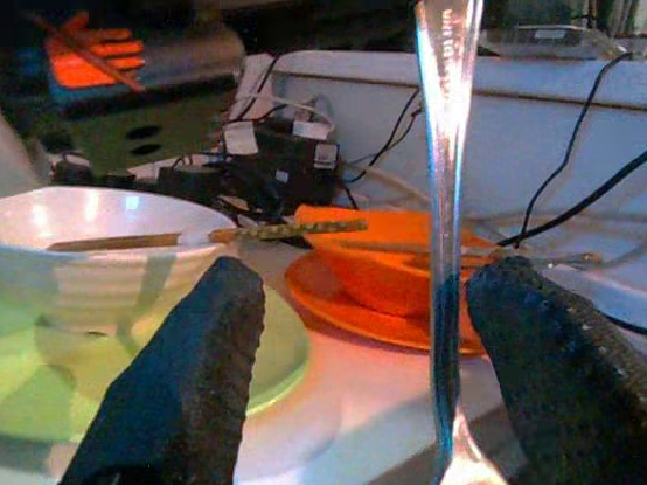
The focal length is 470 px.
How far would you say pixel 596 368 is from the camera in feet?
0.210

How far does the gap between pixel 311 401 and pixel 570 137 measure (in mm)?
365

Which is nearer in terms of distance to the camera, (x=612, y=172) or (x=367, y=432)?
(x=367, y=432)

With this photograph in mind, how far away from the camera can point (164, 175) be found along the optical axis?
498 millimetres

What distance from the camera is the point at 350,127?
704 millimetres

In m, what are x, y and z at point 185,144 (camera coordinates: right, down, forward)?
(-0.031, -0.022, 0.105)

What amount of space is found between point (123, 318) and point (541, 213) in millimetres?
397

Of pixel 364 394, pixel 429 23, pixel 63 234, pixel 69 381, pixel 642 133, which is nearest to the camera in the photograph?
pixel 429 23

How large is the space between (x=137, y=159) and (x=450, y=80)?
69 millimetres

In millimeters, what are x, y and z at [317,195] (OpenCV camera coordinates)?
(-9, -66, 666)

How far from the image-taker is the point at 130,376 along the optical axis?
0.064 metres

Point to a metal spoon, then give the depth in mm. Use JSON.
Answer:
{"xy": [447, 147], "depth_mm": 101}

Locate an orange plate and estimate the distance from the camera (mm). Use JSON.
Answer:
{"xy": [355, 305], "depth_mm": 376}

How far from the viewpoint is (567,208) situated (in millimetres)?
455

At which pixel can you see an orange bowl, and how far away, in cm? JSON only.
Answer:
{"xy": [381, 283], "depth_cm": 33.7}

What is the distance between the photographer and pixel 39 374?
23.7 cm

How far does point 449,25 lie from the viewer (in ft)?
0.321

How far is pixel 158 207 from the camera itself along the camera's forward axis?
13.75 inches

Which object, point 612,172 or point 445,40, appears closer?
point 445,40

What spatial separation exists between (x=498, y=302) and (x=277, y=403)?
186 millimetres
